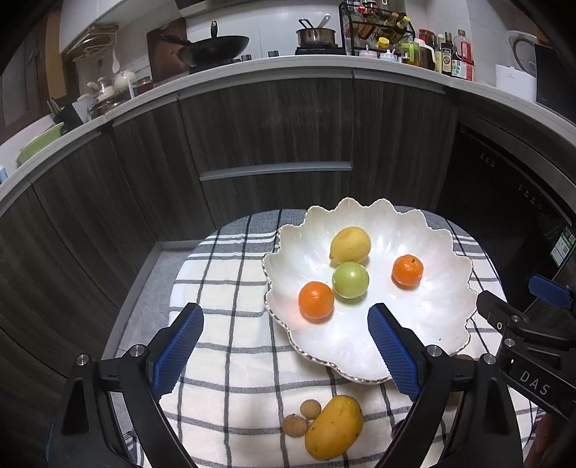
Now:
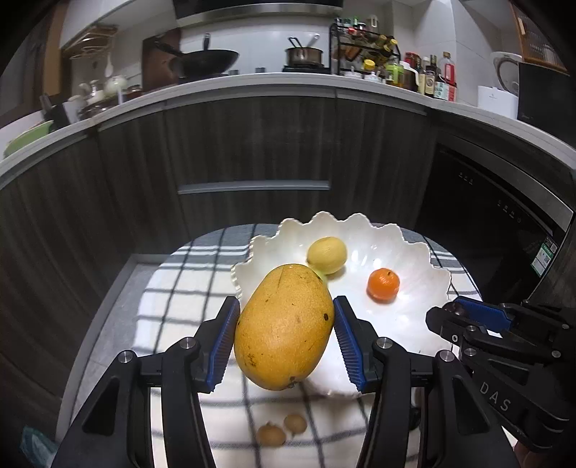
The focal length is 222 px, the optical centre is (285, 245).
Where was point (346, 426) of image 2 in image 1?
[367, 410]
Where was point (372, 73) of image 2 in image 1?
[387, 51]
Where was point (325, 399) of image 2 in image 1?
[350, 383]
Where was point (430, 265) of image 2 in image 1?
[453, 253]
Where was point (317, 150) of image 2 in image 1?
[337, 131]
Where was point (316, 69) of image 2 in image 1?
[330, 50]
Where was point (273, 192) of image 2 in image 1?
[295, 174]
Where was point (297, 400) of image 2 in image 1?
[325, 384]
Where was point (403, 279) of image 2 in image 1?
[426, 265]
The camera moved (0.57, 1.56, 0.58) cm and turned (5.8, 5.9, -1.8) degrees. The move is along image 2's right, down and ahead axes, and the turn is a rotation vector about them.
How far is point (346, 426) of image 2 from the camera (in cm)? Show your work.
Match in image 1: (367, 410)
Lens distortion: too large to triangulate
Depth by eye ≈ 16.4 cm
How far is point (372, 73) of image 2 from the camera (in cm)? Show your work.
Match in image 1: (387, 51)
Lens distortion: too large to triangulate
Depth by eye ≈ 73.3 cm
